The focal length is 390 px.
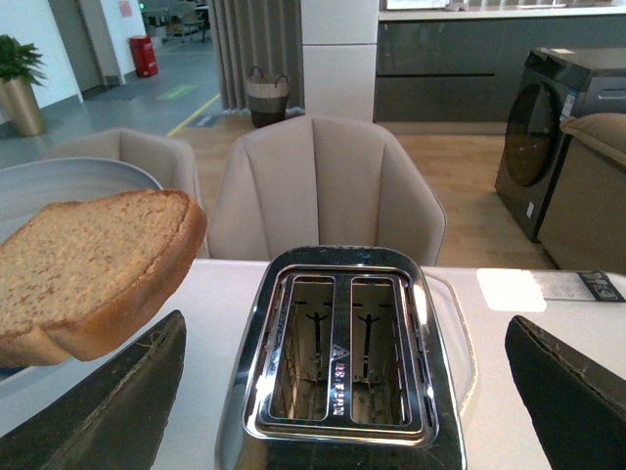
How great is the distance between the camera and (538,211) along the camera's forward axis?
2.05 meters

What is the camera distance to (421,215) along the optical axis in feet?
2.73

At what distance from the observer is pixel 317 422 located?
0.24m

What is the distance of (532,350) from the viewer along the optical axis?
8.9 cm

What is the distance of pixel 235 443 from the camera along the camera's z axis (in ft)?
0.75

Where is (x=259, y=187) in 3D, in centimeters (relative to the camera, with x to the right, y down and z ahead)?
(-11.4, -11.1, 83.6)

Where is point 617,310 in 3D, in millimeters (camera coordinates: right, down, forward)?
(463, 109, 586)

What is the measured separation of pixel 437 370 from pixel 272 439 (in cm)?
12.2

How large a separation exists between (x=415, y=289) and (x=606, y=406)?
0.910 feet

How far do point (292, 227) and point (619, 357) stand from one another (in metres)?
0.61

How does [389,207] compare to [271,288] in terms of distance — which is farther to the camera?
[389,207]

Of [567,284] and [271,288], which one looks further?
[567,284]

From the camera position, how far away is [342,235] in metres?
0.91

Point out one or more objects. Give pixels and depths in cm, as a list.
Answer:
- chrome two-slot toaster [338, 356]: 28.1 cm
- bread [93, 270]: 19.0 cm
- dark washing machine [555, 124]: 187.0 cm

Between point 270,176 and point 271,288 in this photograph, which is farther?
point 270,176

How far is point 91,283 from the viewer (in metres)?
0.18

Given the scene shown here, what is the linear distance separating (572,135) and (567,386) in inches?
79.62

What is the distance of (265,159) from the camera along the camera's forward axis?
832 mm
